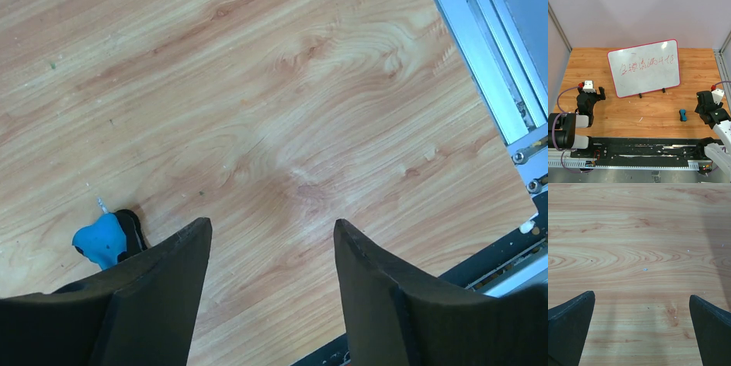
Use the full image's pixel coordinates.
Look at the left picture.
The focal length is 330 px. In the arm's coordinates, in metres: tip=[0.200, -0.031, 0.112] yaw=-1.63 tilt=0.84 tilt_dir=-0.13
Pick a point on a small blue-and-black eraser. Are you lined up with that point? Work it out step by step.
Small blue-and-black eraser: at (103, 239)
Spot straight below the gripper: (267, 207)
Gap right in the image ≈ -0.111 m
Gap up in the image ≈ -0.020 m
Image right, in the arm's axes = (cos(yaw), sin(yaw)) = (cos(-1.63), sin(-1.63)) = (-0.059, -0.998)
Image up, in the arm's axes = (-sin(yaw), cos(yaw)) = (0.998, -0.059)
Move = gap right * image right + gap up * image up = -0.111 * (-0.059, -0.998) + (-0.020) * (0.998, -0.059) = (-0.013, 0.112) m
New position = tip + move = (0.200, -0.031) + (-0.013, 0.112) = (0.187, 0.081) m
Length of the move = sqrt((-0.013)^2 + 0.112^2) = 0.113 m
Lined up (within 0.02 m)? 0.113 >= 0.02, so no
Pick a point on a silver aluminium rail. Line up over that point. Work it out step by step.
Silver aluminium rail: at (503, 94)
Spot straight below the gripper: (267, 207)
Gap right in the image ≈ 0.198 m
Gap up in the image ≈ 0.093 m
Image right, in the arm's axes = (cos(yaw), sin(yaw)) = (cos(-1.63), sin(-1.63)) = (-0.059, -0.998)
Image up, in the arm's axes = (-sin(yaw), cos(yaw)) = (0.998, -0.059)
Move = gap right * image right + gap up * image up = 0.198 * (-0.059, -0.998) + 0.093 * (0.998, -0.059) = (0.081, -0.203) m
New position = tip + move = (0.200, -0.031) + (0.081, -0.203) = (0.281, -0.234) m
Length of the move = sqrt(0.081^2 + (-0.203)^2) = 0.219 m
Lined up to begin with (within 0.02 m)? 0.219 >= 0.02, so no
